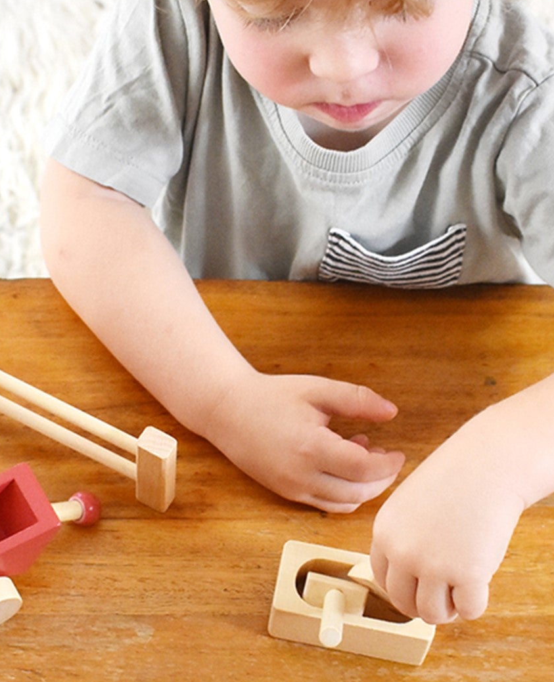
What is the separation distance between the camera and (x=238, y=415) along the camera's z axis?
664 millimetres

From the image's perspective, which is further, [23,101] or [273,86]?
[23,101]

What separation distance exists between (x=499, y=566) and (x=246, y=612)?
128mm

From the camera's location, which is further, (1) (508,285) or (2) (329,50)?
(1) (508,285)

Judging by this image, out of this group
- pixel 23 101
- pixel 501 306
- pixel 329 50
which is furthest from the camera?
pixel 23 101

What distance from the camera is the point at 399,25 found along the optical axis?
23.7 inches

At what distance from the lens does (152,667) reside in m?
0.59

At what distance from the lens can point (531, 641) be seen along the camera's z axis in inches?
24.6

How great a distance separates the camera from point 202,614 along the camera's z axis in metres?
0.61

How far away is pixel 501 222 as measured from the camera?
2.78 ft

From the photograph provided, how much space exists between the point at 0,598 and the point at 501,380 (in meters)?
0.30

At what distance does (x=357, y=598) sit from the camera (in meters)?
0.62

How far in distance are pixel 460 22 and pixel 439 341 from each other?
0.61 ft

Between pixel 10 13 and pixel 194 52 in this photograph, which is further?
pixel 10 13

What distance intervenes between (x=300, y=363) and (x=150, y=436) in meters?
0.13

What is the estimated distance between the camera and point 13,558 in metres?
0.60

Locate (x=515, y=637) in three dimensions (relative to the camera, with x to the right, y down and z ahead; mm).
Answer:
(113, 140, 624)

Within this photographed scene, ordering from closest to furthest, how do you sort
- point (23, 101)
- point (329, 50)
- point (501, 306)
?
point (329, 50), point (501, 306), point (23, 101)

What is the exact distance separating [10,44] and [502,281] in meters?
0.83

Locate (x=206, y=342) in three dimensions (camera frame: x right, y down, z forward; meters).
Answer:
(-0.04, 0.00, 0.69)

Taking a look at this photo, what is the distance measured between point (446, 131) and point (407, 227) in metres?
0.09

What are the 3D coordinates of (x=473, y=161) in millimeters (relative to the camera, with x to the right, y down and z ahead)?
(122, -113, 803)

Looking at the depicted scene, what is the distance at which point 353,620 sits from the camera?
23.5 inches
